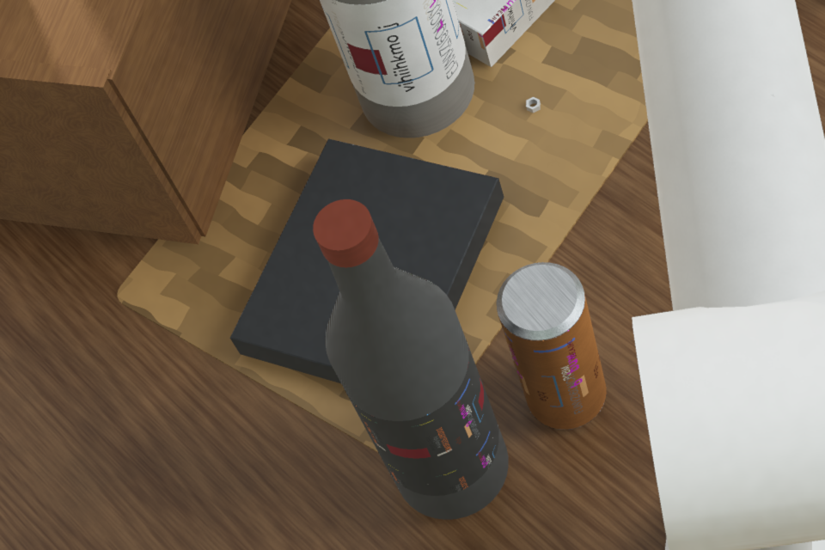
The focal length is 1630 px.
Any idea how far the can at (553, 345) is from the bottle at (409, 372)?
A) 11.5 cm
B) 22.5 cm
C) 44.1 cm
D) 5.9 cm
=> A)
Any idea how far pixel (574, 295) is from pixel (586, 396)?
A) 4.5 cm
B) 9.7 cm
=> B)
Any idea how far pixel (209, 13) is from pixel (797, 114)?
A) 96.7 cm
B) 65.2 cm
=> B)
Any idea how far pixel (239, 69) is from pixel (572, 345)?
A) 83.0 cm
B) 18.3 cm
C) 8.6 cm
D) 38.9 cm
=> D)
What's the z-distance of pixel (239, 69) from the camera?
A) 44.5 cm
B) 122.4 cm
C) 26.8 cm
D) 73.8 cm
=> B)
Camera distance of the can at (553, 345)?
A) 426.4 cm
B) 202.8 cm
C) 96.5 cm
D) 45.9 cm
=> C)
